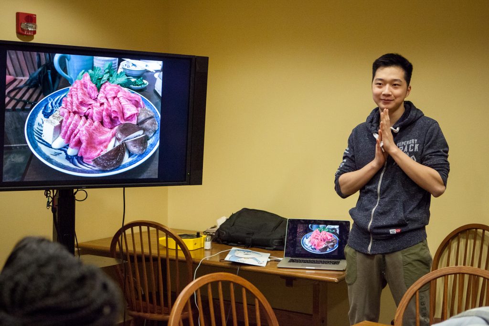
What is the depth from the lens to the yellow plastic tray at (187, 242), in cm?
320.5
